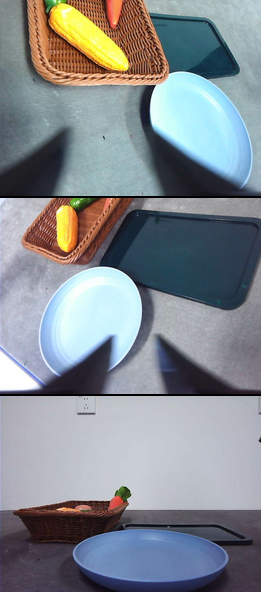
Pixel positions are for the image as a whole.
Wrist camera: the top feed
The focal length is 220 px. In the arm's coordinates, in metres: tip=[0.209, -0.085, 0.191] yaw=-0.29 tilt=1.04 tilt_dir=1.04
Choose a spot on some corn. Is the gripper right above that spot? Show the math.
Corn: at (87, 37)
Spot straight below the gripper: (53, 190)
Offset right in the picture ≈ 0.010 m
Offset up in the picture ≈ 0.186 m
Picture right, in the arm's axes = (cos(yaw), sin(yaw)) = (cos(-0.29), sin(-0.29)) = (0.958, -0.286)
Picture up, in the arm's axes = (-sin(yaw), cos(yaw)) = (0.286, 0.958)
Move = offset right * picture right + offset up * picture up = 0.010 * (0.958, -0.286) + 0.186 * (0.286, 0.958) = (0.063, 0.175) m
Target = tip + move = (0.209, -0.085) + (0.063, 0.175) = (0.272, 0.090) m
Length of the move = sqrt(0.063^2 + 0.175^2) = 0.186 m
Lined up (within 0.02 m)? 0.186 >= 0.02, so no
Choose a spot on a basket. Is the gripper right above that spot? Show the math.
Basket: at (40, 52)
Spot straight below the gripper: (53, 190)
Offset right in the picture ≈ -0.047 m
Offset up in the picture ≈ 0.129 m
Picture right, in the arm's axes = (cos(yaw), sin(yaw)) = (cos(-0.29), sin(-0.29)) = (0.958, -0.286)
Picture up, in the arm's axes = (-sin(yaw), cos(yaw)) = (0.286, 0.958)
Move = offset right * picture right + offset up * picture up = -0.047 * (0.958, -0.286) + 0.129 * (0.286, 0.958) = (-0.008, 0.137) m
Target = tip + move = (0.209, -0.085) + (-0.008, 0.137) = (0.201, 0.052) m
Length of the move = sqrt((-0.008)^2 + 0.137^2) = 0.137 m
Lined up (within 0.02 m)? 0.137 >= 0.02, so no
